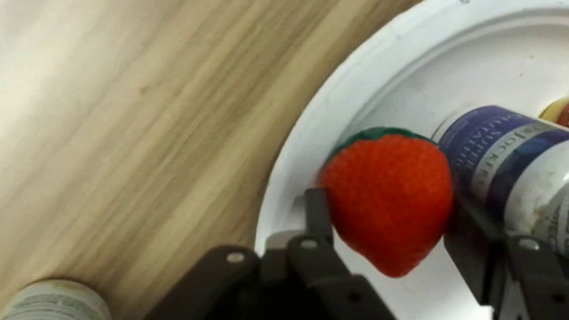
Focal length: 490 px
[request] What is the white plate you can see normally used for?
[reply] Holding or serving food
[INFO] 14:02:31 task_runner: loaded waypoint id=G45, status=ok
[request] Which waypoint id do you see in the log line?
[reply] The waypoint id in the log line is G45.
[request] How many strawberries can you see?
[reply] One strawberry
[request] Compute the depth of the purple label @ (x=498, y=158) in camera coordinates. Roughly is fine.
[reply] around 16 centimeters
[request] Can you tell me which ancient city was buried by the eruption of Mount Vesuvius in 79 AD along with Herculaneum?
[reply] Pompeii was buried along with Herculaneum when Mount Vesuvius erupted in 79 AD.
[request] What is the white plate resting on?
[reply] The white plate is on a wood-grained table.
